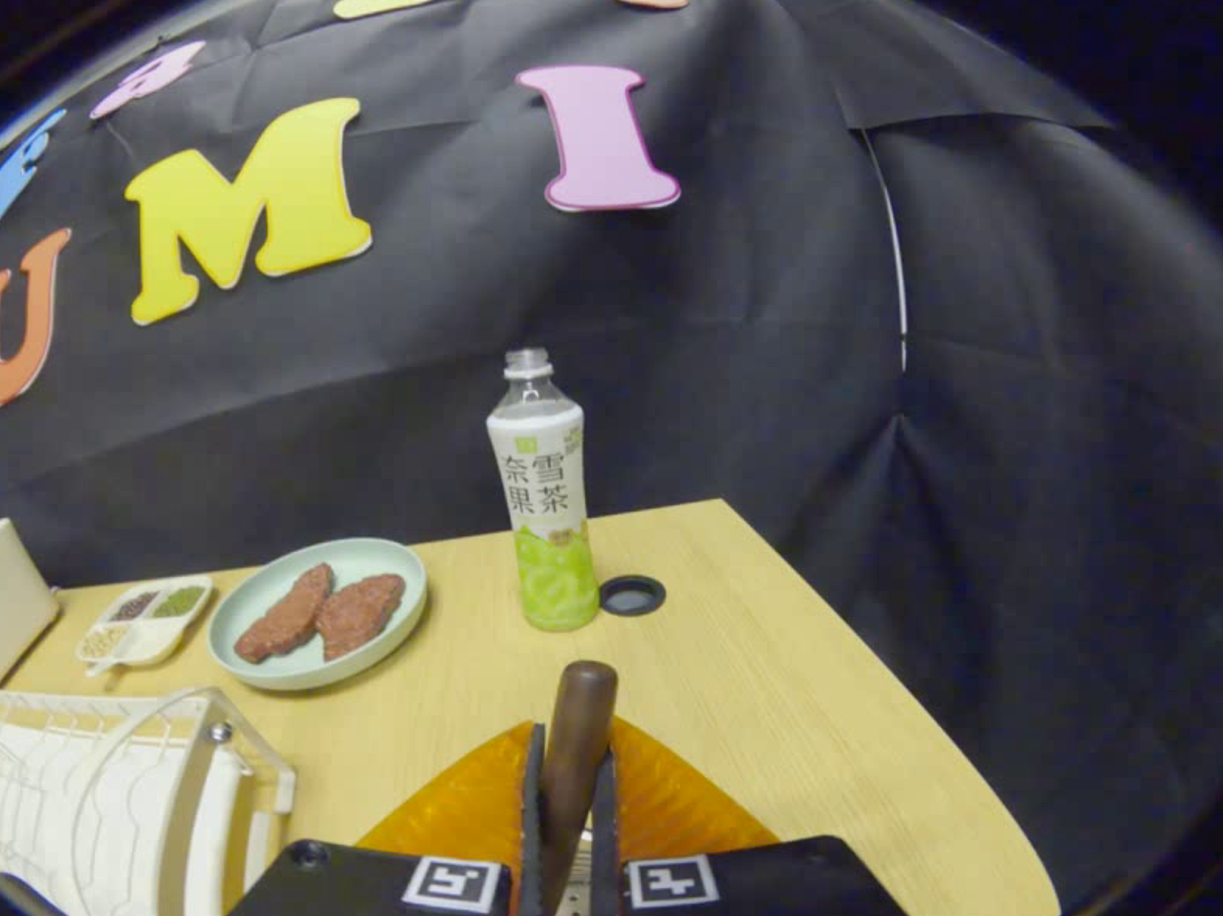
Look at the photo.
To reach the pale green plate @ (245, 641), the green drink bottle would have to move horizontally in the image, toward the left.
The answer for where the pale green plate @ (245, 641) is vertically in the image relative to the green drink bottle is down.
